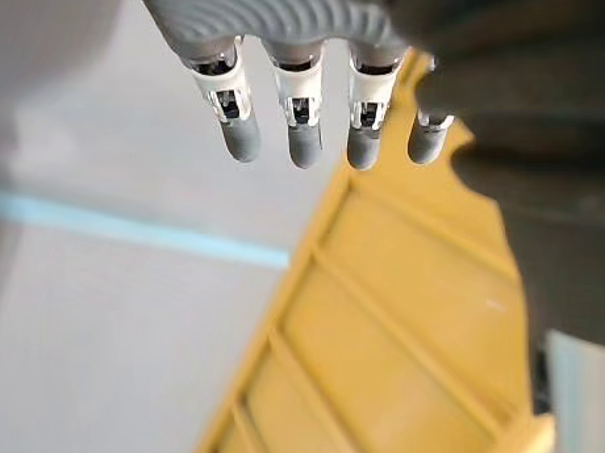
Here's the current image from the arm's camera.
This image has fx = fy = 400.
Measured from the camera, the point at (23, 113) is 65.3 cm away.
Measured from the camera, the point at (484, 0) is 4.7 cm away.
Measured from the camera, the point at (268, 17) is 7.5 cm away.
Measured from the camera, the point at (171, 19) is 8.2 cm away.
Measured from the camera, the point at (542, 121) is 4.7 cm away.
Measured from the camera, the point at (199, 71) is 11.8 cm away.
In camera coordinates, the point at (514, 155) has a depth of 5.2 cm.
